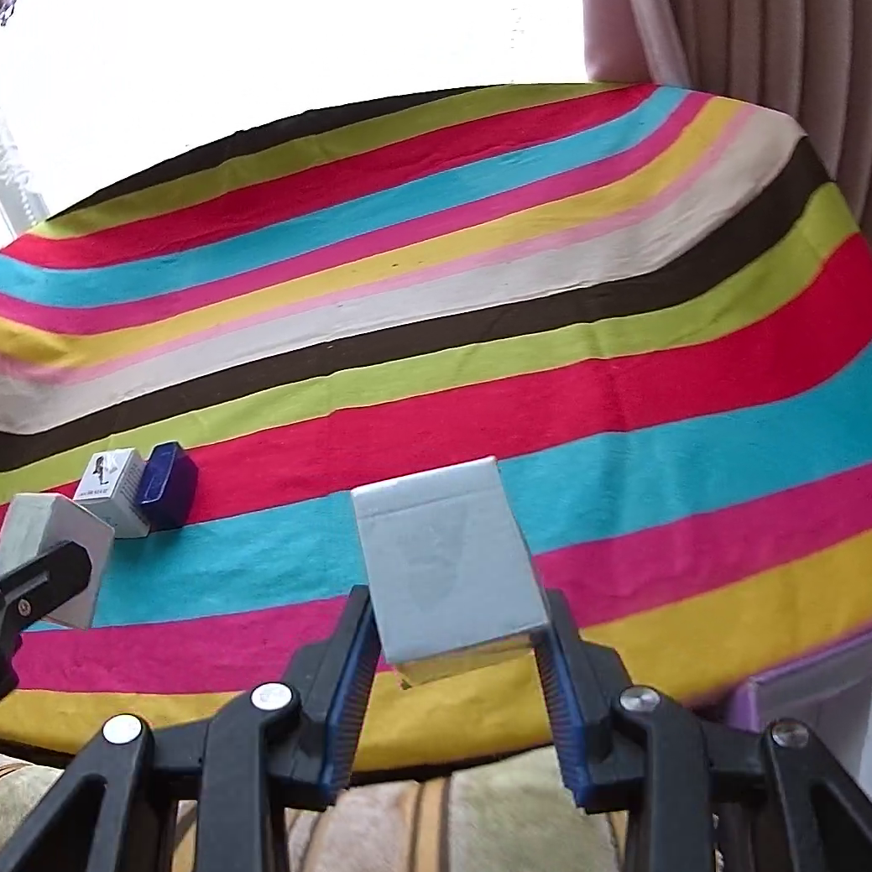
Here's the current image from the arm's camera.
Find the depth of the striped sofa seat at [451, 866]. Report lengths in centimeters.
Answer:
Approx. 12 centimeters
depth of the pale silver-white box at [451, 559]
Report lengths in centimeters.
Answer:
Approx. 10 centimeters
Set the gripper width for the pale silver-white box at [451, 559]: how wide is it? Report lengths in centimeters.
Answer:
Approx. 3 centimeters
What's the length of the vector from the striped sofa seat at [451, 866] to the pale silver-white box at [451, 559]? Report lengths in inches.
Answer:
Approx. 4 inches
